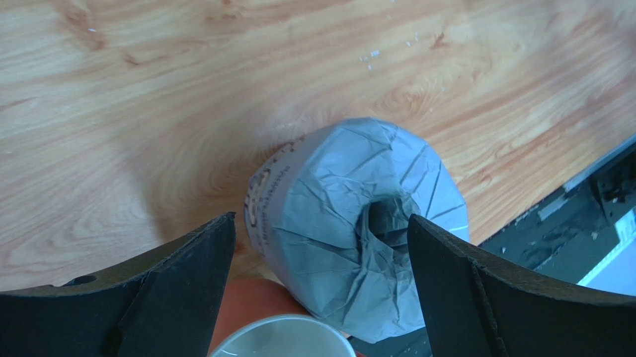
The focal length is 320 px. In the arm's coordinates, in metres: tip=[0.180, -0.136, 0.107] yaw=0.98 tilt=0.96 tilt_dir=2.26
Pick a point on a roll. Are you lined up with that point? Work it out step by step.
Roll: at (341, 186)
Going straight down, the gripper lands at: (320, 222)
Offset right in the picture ≈ 0.004 m
Offset up in the picture ≈ 0.017 m
Picture right, in the arm's axes = (cos(yaw), sin(yaw)) = (cos(0.98), sin(0.98)) = (0.557, 0.830)
Picture up, in the arm's axes = (-sin(yaw), cos(yaw)) = (-0.830, 0.557)
Move = offset right × picture right + offset up × picture up = 0.004 × (0.557, 0.830) + 0.017 × (-0.830, 0.557) = (-0.012, 0.013) m
New position = tip + move = (0.180, -0.136) + (-0.012, 0.013) = (0.168, -0.123) m
Length of the move = √((-0.012)² + 0.013²) = 0.018 m
Lined up (within 0.02 m)? 0.018 < 0.02, so yes
